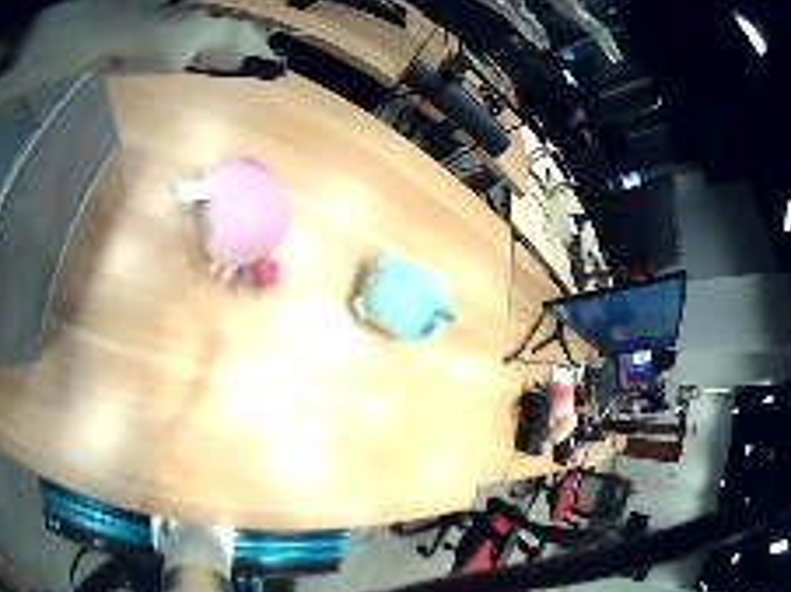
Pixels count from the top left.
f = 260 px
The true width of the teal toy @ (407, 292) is 15 cm.
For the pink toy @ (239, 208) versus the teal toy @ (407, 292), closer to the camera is the pink toy.
